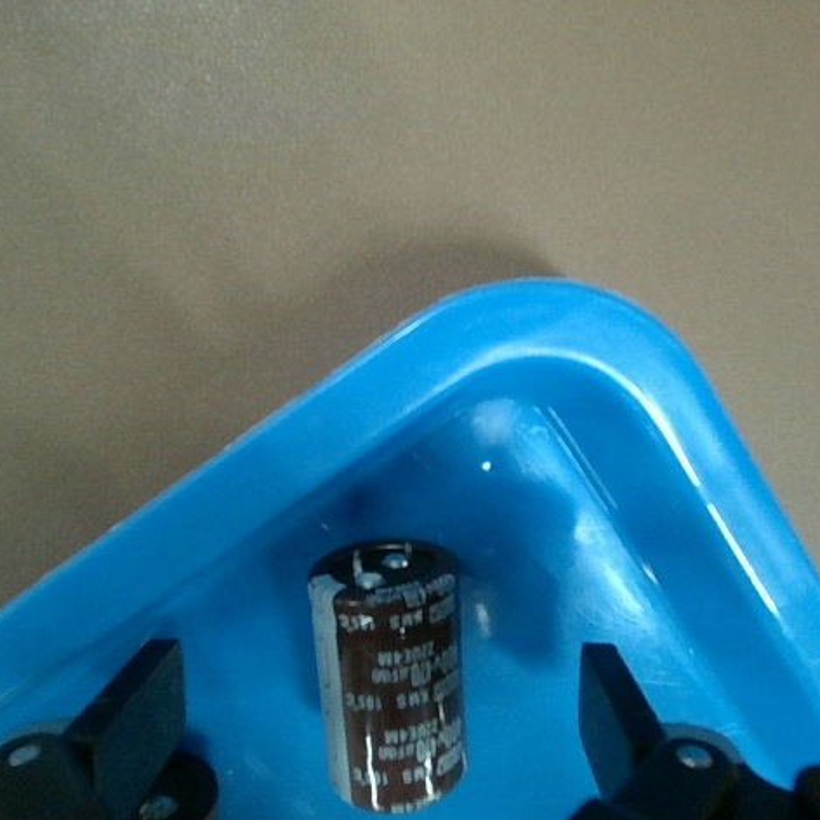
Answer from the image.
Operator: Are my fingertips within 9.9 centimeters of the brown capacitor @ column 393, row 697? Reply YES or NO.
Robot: YES
